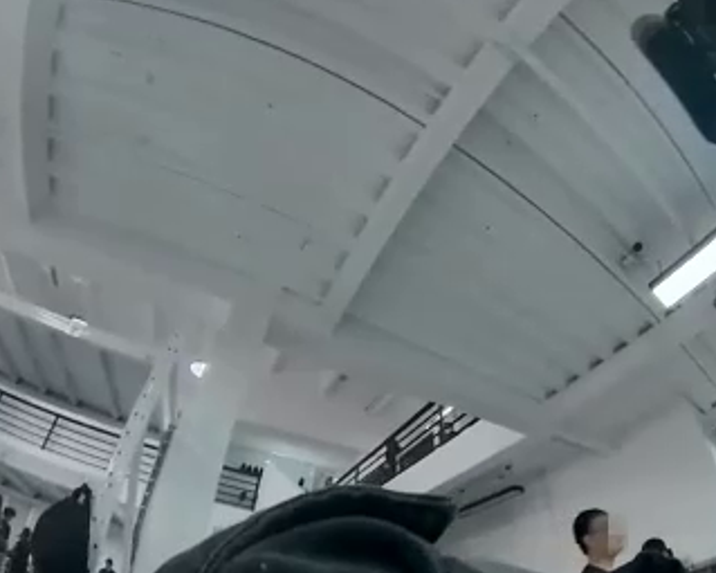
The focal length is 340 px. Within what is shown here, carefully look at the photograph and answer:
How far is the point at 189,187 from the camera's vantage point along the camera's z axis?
182.3 cm

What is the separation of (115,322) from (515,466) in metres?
6.056

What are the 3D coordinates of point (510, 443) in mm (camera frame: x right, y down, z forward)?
(1416, 1428, 2684)

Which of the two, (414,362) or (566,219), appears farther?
(414,362)

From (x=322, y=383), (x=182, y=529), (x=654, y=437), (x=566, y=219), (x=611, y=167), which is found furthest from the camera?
(x=322, y=383)

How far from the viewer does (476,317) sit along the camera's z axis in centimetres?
214.5

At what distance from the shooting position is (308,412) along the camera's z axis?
8.200 meters

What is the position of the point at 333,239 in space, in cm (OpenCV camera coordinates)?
(-13.5, -25.7, 193.1)

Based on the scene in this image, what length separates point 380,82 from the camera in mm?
1438

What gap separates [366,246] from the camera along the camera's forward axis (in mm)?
1759

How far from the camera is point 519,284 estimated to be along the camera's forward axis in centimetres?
193.6

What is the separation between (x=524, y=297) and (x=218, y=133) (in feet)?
6.223

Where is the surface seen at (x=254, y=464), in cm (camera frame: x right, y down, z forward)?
(-275.3, 424.0, 765.1)

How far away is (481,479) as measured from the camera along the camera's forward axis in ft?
12.248

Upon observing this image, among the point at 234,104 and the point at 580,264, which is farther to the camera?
the point at 580,264

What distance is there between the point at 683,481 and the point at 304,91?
406.4cm

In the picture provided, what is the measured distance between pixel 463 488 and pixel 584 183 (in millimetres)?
4182

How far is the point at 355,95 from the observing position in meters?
1.486

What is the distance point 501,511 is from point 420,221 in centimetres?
421.4

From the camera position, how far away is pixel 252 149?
1.679m

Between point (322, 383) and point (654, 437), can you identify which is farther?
point (322, 383)

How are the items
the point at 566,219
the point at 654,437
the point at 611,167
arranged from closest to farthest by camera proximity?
the point at 611,167 → the point at 566,219 → the point at 654,437

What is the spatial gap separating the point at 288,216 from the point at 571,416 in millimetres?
2718
